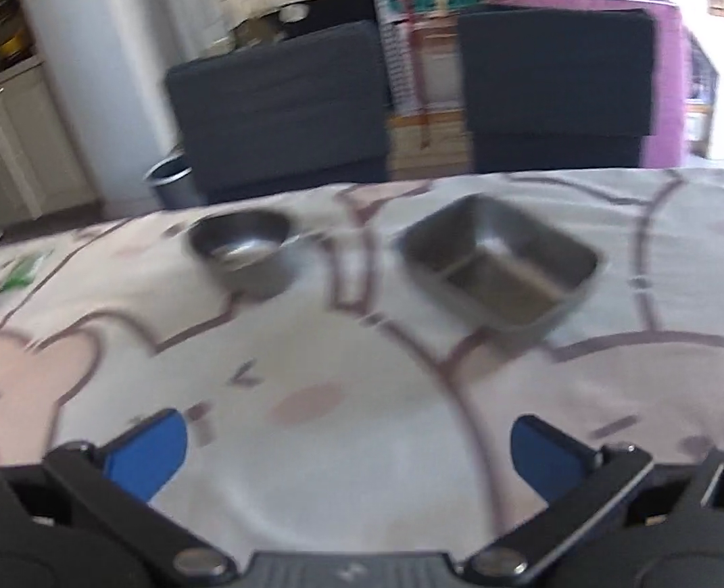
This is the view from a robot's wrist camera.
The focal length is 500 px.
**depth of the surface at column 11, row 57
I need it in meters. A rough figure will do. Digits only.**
1.7

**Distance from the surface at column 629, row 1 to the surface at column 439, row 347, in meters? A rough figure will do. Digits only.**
1.6

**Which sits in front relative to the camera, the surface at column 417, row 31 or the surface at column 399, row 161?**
surface at column 417, row 31

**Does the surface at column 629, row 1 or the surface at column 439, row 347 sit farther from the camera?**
surface at column 629, row 1

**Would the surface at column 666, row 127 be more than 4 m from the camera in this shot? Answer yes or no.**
No.

